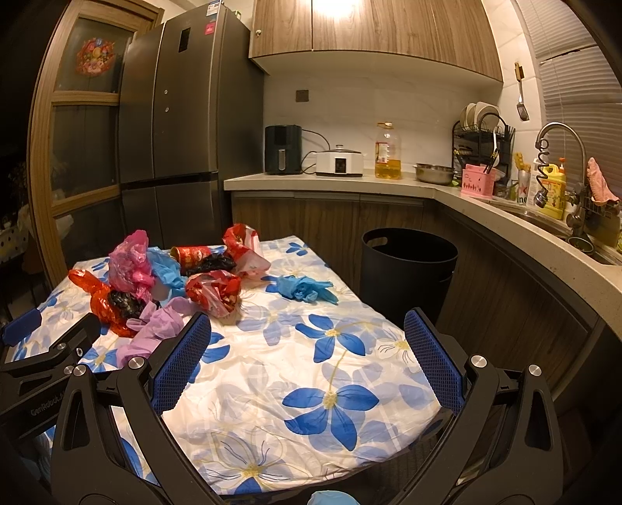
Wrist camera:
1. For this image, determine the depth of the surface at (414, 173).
About 1.418m
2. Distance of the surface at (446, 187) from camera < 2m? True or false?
True
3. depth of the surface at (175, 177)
About 0.970m
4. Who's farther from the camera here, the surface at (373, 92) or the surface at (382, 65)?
The surface at (373, 92)
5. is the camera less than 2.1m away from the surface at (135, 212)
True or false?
True
